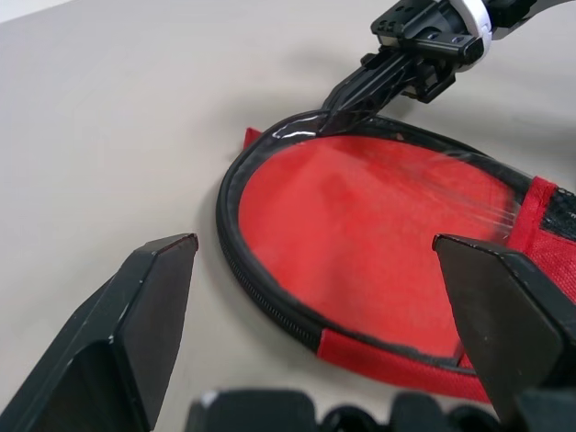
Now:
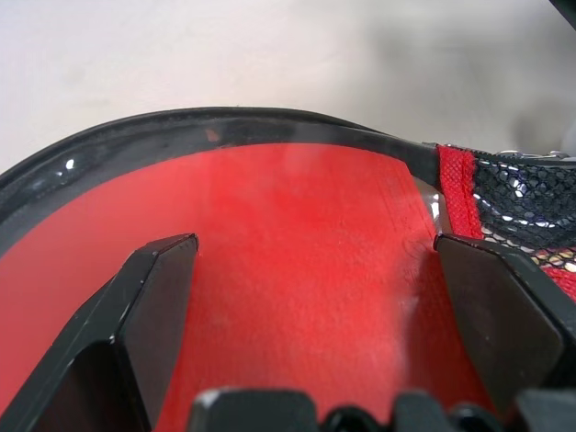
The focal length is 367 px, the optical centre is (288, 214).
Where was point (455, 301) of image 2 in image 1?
on the gripper
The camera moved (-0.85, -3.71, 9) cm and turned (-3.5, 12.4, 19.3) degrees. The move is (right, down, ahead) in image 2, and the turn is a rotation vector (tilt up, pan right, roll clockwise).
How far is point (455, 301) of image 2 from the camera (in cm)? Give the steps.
In image 1: it moves with the camera, so can't triangulate
Depth ≈ 9.2 cm
